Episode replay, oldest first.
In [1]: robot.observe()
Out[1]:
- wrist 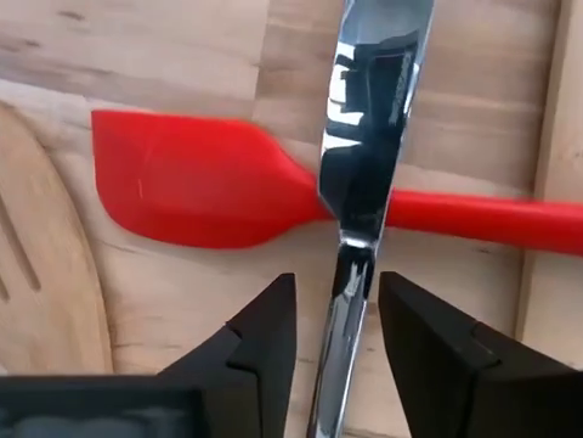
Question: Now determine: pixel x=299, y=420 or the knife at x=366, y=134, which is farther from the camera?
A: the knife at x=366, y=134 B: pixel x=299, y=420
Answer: B

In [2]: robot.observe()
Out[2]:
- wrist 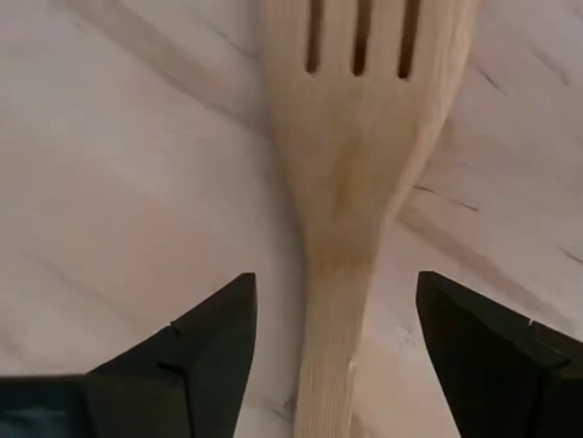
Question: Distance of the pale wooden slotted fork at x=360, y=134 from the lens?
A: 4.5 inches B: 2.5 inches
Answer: A

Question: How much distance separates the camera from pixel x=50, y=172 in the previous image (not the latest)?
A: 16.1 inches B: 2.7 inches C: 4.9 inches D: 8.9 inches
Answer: C

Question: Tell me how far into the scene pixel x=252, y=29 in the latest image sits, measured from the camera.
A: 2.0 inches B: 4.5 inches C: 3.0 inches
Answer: B

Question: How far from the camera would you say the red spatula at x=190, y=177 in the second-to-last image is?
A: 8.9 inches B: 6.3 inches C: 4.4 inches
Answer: C

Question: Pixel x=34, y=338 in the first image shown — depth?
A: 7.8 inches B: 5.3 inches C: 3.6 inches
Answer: B

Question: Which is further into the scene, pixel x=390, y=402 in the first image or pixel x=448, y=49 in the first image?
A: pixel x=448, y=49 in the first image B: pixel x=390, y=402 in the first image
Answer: B

